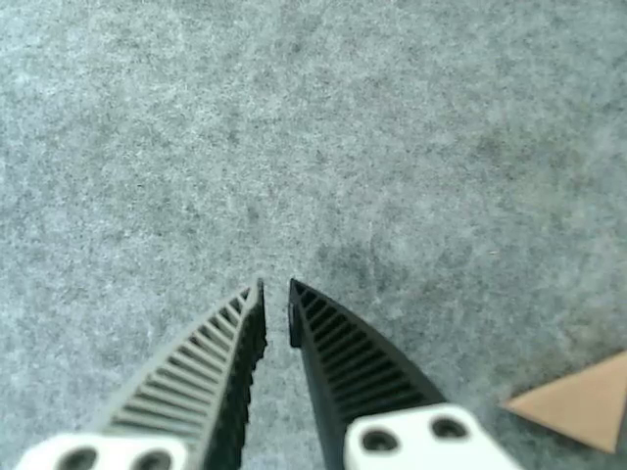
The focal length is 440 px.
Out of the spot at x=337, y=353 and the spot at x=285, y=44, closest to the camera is the spot at x=337, y=353.
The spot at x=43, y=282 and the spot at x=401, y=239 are 133 millimeters apart.
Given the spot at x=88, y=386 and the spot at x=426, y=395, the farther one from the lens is the spot at x=88, y=386.
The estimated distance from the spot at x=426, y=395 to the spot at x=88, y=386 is 126 millimeters.
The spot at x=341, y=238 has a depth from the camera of 159 millimeters.
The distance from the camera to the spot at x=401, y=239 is 158 millimeters.
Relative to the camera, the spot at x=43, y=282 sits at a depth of 165 millimeters.
